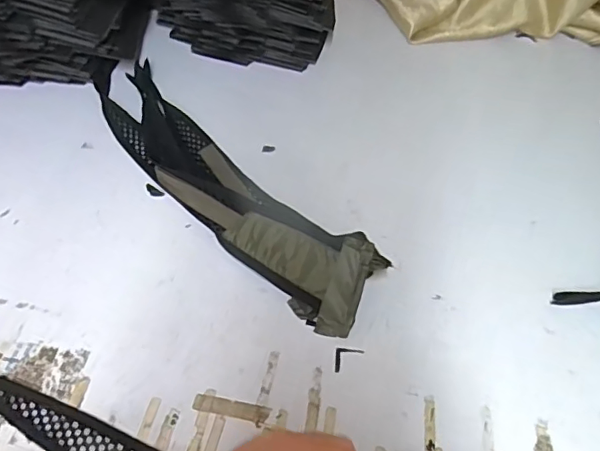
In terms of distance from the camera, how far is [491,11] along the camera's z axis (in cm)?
83.5

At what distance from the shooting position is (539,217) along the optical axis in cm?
62.3

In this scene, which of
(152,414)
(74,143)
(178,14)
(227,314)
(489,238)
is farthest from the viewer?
(178,14)

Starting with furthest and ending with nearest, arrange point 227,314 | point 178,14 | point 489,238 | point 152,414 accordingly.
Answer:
point 178,14 → point 489,238 → point 227,314 → point 152,414

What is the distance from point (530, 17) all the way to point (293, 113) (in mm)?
421

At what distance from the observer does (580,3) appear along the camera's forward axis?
0.802 meters

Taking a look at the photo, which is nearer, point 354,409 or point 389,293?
point 354,409

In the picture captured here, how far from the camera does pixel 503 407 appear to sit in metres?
0.486

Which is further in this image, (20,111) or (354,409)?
(20,111)

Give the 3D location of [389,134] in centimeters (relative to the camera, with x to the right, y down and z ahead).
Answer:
(11.9, -12.2, 70.5)

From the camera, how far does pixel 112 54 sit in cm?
72.2

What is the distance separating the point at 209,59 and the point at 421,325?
19.48 inches

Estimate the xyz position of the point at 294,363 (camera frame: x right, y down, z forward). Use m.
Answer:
(-0.005, 0.132, 0.502)

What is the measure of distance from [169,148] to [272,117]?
0.146m

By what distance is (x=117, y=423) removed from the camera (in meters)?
0.462

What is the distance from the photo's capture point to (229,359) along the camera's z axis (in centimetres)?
50.3

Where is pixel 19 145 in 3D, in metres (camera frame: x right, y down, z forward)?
(-0.357, -0.102, 0.669)

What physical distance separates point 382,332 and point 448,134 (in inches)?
12.56

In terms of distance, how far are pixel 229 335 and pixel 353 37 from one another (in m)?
0.525

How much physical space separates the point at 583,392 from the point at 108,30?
68.8 centimetres

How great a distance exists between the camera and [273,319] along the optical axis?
20.80 inches

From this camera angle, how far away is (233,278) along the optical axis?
55.2 cm

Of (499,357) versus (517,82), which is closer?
(499,357)
